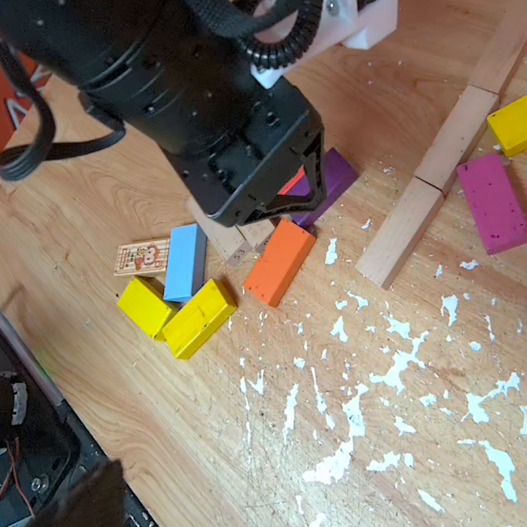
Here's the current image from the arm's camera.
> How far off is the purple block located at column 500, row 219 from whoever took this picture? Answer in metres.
0.283 m.
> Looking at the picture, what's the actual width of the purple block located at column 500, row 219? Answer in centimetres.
2.9 cm.
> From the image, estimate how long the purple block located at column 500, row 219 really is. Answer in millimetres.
62 mm.
